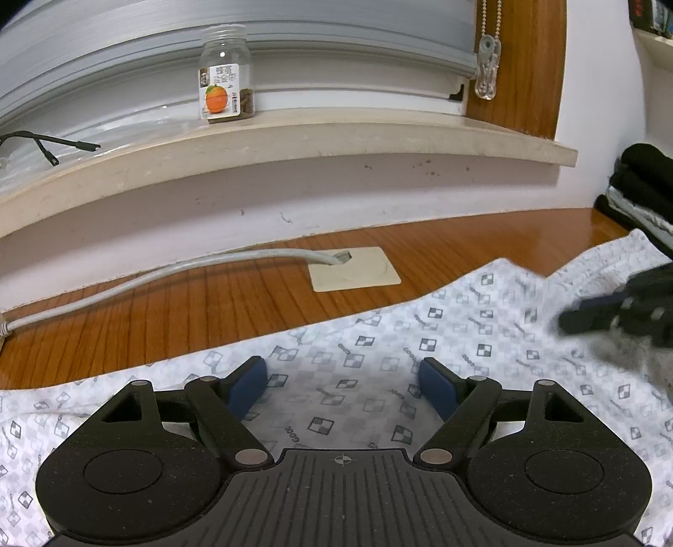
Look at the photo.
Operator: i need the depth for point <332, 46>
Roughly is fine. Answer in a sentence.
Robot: The depth at point <332, 46> is 25 cm.
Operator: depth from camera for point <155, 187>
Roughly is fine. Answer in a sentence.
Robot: The estimated depth of point <155, 187> from the camera is 21 cm.
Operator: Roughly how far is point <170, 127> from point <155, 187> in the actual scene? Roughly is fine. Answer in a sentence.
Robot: The distance of point <170, 127> from point <155, 187> is about 5 cm.
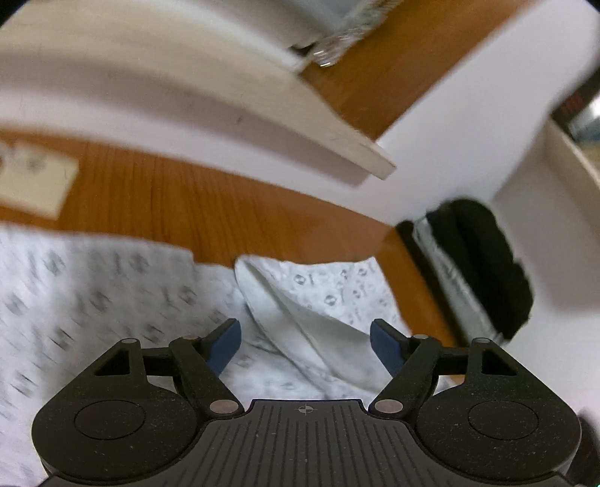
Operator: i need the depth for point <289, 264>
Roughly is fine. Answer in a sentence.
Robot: The depth at point <289, 264> is 25 cm.
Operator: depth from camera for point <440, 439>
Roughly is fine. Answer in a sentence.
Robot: The estimated depth of point <440, 439> from the camera is 5 cm.
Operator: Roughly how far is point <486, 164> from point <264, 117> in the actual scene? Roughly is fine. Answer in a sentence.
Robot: The distance of point <486, 164> from point <264, 117> is about 53 cm.
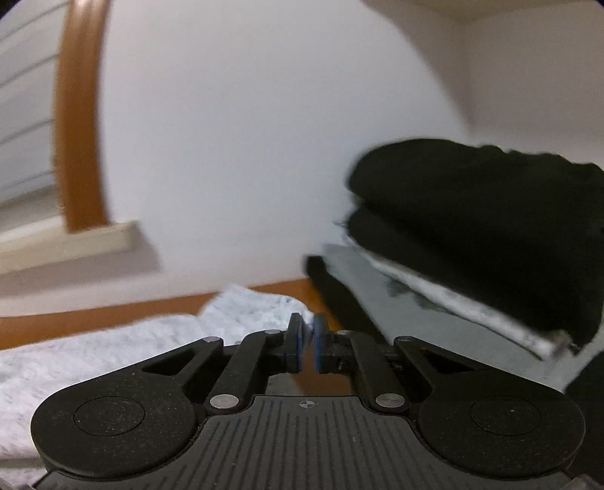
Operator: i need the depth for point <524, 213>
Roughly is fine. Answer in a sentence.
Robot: The depth at point <524, 213> is 16 cm.
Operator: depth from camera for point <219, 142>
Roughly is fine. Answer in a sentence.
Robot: The estimated depth of point <219, 142> from the camera is 31 cm.
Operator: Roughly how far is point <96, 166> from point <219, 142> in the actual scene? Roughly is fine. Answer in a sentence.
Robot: The distance of point <96, 166> from point <219, 142> is about 16 cm.
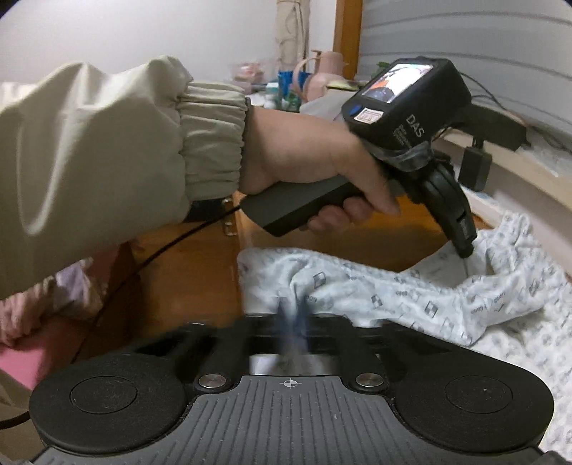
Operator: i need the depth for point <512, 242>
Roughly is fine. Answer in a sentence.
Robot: The depth at point <512, 242> is 25 cm.
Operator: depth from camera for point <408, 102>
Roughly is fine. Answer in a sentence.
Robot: The estimated depth of point <408, 102> from the camera is 13 cm.
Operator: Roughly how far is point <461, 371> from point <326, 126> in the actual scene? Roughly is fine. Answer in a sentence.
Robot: The distance of point <461, 371> from point <326, 126> is about 16 cm.
